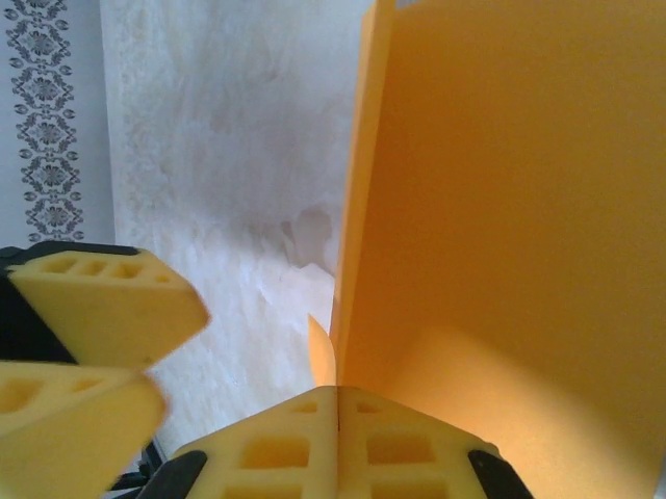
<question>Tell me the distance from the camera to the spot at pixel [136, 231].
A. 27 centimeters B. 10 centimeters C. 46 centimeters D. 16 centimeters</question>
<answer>C</answer>
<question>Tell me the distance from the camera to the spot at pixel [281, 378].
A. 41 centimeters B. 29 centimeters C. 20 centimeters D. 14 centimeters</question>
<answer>C</answer>
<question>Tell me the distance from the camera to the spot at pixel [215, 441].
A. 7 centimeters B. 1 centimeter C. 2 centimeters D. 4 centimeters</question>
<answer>A</answer>
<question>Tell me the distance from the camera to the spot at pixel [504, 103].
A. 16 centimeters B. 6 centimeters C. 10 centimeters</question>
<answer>C</answer>
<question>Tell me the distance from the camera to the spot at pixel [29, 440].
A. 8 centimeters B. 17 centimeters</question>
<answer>A</answer>
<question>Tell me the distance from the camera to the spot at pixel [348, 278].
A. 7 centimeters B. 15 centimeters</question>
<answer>B</answer>
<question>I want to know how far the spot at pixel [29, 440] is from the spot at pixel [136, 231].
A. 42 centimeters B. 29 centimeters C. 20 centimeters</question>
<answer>A</answer>
